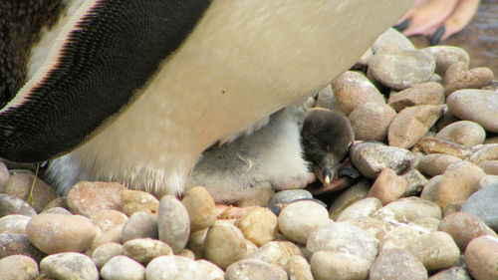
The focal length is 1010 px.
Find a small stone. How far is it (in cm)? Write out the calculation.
Pixel: (61, 233)
Endpoints: (26, 231), (95, 234)
Apparent size = √((95 − 26)² + (234 − 231)²) = 69 px
Physical size ≈ 5.6 cm
Depth = focal length × physical size ÷ apparent size = 1010 × 5.6 ÷ 69 = 82.0 cm
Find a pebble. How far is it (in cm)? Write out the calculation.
Pixel: (344, 240)
Endpoints: (310, 235), (377, 246)
Apparent size = √((377 − 310)² + (246 − 235)²) = 68 px
Physical size ≈ 5.6 cm
Depth = focal length × physical size ÷ apparent size = 1010 × 5.6 ÷ 68 = 83.2 cm
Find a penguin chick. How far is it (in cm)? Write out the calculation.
Pixel: (255, 163)
Endpoints: (186, 188), (300, 143)
Apparent size = √((300 − 186)² + (188 − 143)²) = 123 px
Physical size ≈ 12.9 cm
Depth = focal length × physical size ÷ apparent size = 1010 × 12.9 ÷ 123 = 105.9 cm
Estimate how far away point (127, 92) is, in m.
0.899
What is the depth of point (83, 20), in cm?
84.5
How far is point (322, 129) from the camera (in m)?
1.145
